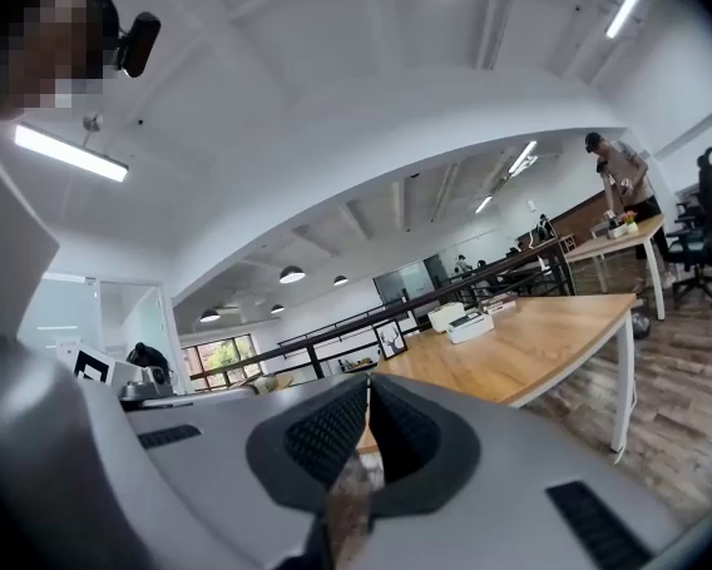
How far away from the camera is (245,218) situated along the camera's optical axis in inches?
78.17

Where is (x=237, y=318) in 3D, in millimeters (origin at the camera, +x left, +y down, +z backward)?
(3737, 1076, -5459)

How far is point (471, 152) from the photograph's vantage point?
5.059ft

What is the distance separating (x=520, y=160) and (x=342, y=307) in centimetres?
682.3

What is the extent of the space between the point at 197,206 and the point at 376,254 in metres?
5.62

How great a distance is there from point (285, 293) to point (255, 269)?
5.665 feet

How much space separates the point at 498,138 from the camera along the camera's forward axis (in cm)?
136.5

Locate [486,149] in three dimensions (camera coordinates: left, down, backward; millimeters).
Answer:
(-1411, -1477, -1521)

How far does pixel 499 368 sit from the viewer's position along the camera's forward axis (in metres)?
0.46

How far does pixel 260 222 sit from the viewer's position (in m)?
1.92

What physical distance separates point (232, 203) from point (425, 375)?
2.68m

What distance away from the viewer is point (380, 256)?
687.2cm

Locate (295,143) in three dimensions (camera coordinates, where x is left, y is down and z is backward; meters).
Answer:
(0.741, -1.673, -1.889)

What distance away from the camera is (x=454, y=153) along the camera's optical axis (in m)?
1.53

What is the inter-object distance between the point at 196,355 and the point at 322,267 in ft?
17.27

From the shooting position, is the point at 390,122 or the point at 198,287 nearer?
the point at 390,122

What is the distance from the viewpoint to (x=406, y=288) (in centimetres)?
689.8

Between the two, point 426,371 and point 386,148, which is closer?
point 426,371

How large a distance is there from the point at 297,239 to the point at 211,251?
10.440 feet

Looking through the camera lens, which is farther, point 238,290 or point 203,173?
point 238,290

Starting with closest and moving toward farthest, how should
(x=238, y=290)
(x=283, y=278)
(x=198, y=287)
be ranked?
(x=198, y=287)
(x=283, y=278)
(x=238, y=290)

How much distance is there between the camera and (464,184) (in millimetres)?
4658

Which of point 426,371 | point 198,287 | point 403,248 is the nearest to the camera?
point 426,371
